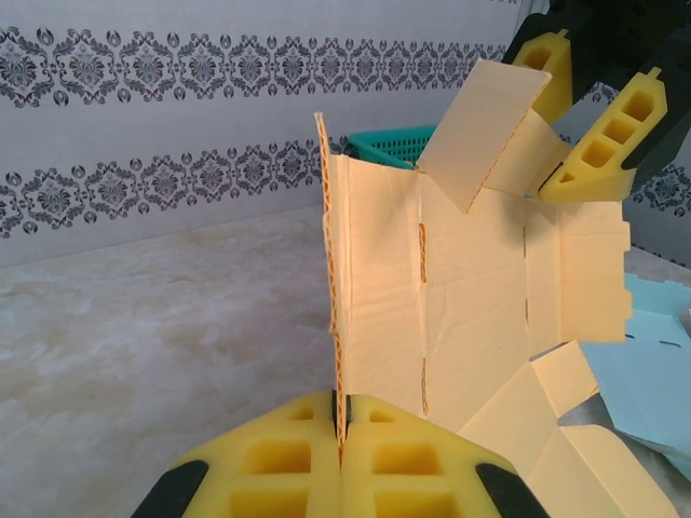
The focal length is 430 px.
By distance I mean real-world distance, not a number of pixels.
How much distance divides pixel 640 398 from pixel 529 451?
0.702 feet

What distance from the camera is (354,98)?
62.6 cm

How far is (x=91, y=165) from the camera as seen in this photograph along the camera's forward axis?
47.1cm

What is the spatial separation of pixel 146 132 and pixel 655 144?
485mm

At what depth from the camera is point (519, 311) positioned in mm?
222

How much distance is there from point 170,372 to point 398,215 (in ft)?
0.97

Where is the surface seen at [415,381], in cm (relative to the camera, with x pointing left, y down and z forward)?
(-2.5, 3.9, 13.8)

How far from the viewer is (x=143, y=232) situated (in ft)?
1.76

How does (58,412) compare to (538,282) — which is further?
(58,412)

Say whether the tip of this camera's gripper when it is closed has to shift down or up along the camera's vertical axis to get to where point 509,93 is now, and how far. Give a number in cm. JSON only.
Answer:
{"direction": "up", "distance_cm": 8.3}

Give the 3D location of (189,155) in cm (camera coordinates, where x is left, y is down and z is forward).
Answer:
(18.5, -13.3, 52.8)

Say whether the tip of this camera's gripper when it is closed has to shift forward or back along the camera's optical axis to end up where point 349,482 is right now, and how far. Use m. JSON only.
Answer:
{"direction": "back", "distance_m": 0.036}

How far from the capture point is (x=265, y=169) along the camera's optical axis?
597 millimetres

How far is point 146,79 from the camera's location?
0.46 metres

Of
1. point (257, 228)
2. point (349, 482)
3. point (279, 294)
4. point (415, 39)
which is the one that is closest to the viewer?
point (349, 482)

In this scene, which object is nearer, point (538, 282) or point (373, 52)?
point (538, 282)

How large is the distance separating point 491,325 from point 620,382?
0.874 feet

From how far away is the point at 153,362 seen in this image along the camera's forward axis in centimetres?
36.2

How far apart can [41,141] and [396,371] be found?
18.69 inches

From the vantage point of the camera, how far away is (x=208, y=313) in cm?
42.3

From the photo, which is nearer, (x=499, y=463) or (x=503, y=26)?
(x=499, y=463)

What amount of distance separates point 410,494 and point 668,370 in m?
0.45

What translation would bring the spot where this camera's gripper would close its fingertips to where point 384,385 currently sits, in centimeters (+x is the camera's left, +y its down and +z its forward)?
(-1.3, 0.1, 2.9)

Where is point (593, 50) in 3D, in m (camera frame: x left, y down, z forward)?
(-0.125, -0.105, 0.206)

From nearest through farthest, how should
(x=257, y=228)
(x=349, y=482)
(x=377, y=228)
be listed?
(x=349, y=482), (x=377, y=228), (x=257, y=228)

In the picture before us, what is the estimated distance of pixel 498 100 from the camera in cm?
12.4

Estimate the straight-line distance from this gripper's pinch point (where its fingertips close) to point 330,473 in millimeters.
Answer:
34
